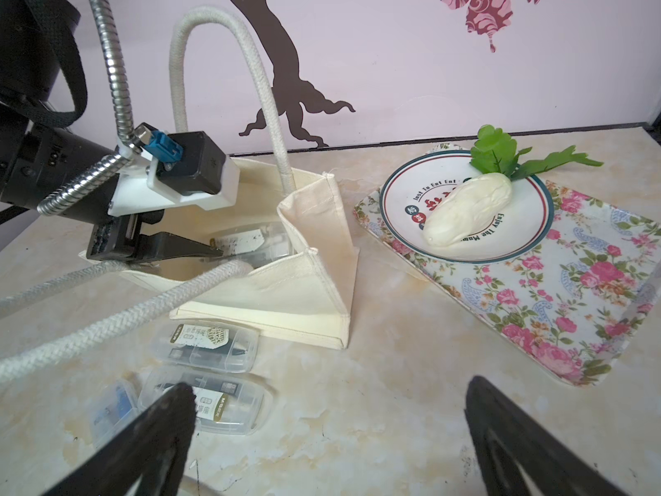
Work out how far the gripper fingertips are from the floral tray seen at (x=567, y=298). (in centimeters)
about 30.2 centimeters

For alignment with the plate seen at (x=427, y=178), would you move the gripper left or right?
right

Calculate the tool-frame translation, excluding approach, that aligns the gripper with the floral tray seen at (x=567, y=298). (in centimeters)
23.8 centimeters to the right / 8.8 centimeters down

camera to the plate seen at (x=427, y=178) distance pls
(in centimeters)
about 41.6 centimeters

